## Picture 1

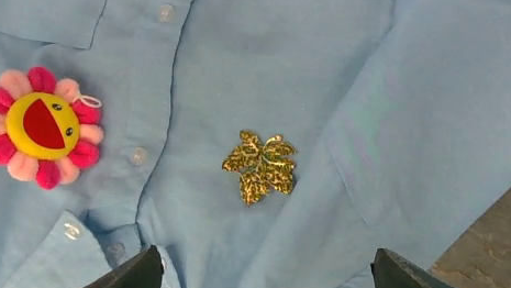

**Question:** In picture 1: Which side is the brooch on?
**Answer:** left

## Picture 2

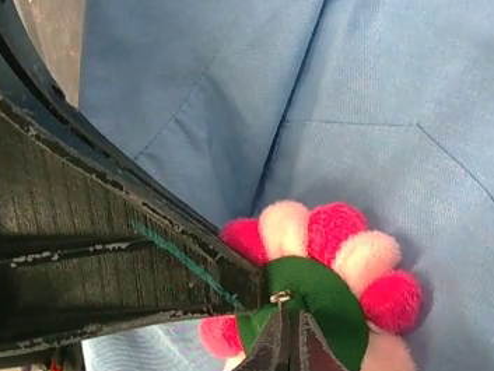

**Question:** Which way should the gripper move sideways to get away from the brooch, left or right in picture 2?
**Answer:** left

